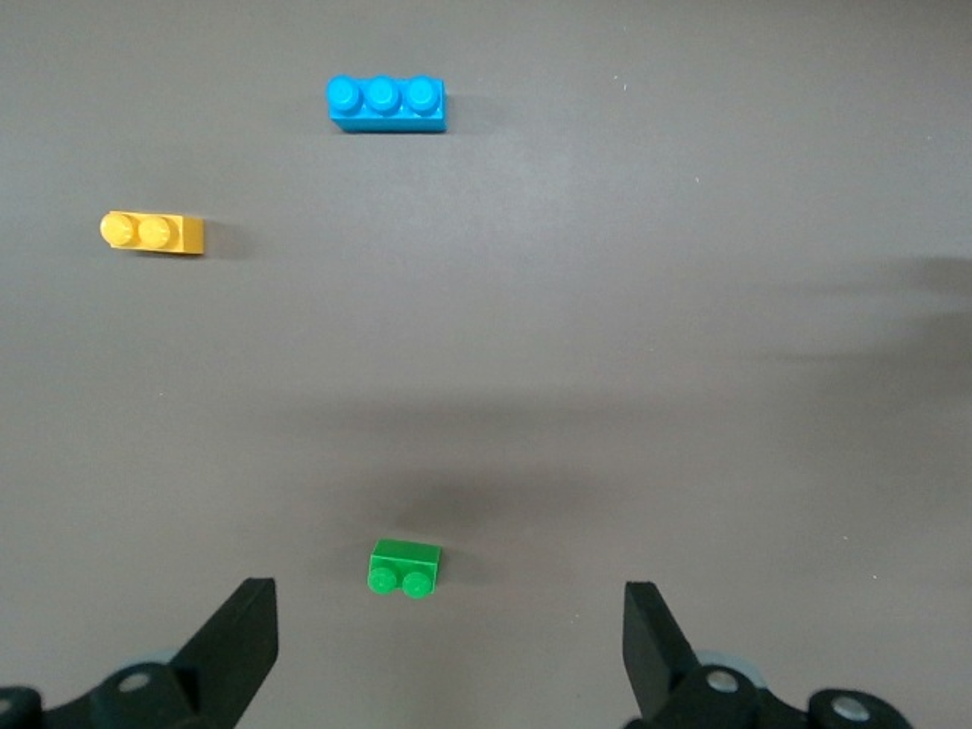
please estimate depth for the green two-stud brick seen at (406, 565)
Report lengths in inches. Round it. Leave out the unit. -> 21
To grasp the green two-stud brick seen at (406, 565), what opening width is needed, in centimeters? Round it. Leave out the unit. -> 6
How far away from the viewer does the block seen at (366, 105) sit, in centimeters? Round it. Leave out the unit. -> 48
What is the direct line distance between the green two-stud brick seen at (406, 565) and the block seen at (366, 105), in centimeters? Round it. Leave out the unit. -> 40
